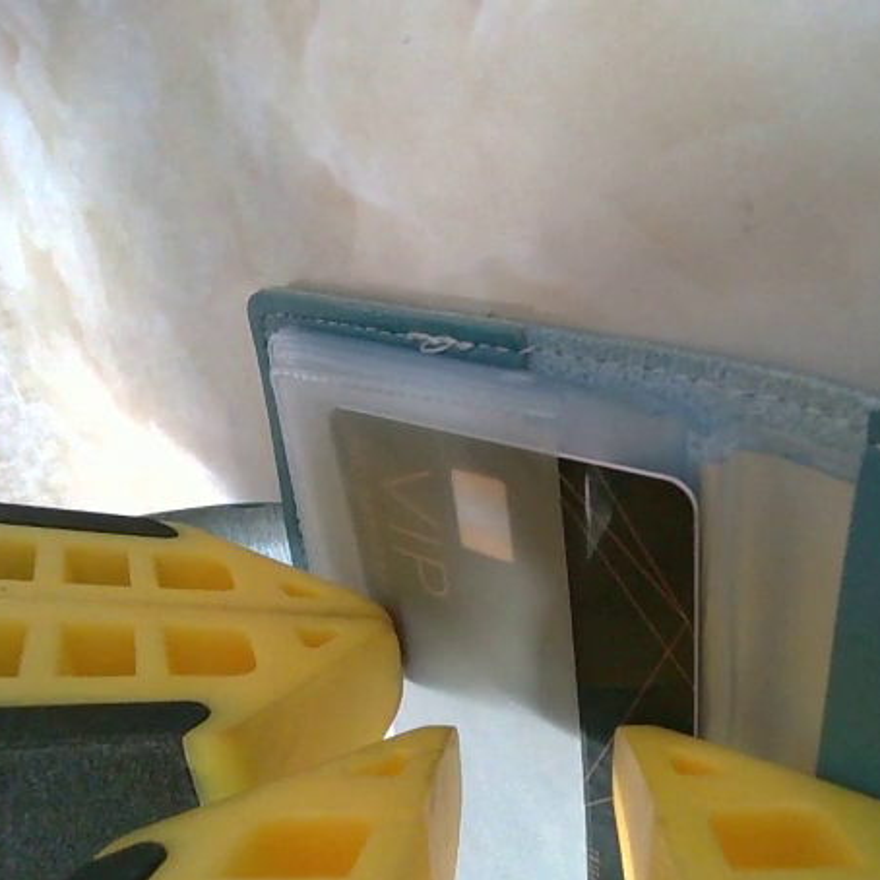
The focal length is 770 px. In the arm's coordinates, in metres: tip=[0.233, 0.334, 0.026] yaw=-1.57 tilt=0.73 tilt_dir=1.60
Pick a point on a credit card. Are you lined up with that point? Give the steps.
Credit card: at (481, 565)
Going straight down, the gripper lands at: (577, 729)
Gap right in the image ≈ -0.016 m
Gap up in the image ≈ 0.019 m
Image right, in the arm's axes = (cos(yaw), sin(yaw)) = (cos(-1.57), sin(-1.57)) = (0.001, -1.000)
Image up, in the arm's axes = (-sin(yaw), cos(yaw)) = (1.000, 0.001)
Move = gap right · image right + gap up · image up = -0.016 · (0.001, -1.000) + 0.019 · (1.000, 0.001) = (0.019, 0.016) m
Goal = tip + move = (0.233, 0.334) + (0.019, 0.016) = (0.252, 0.350) m
Distance to move = √(0.019² + 0.016²) = 0.025 m
Lined up (within 0.02 m)? 0.025 ≥ 0.02, so no
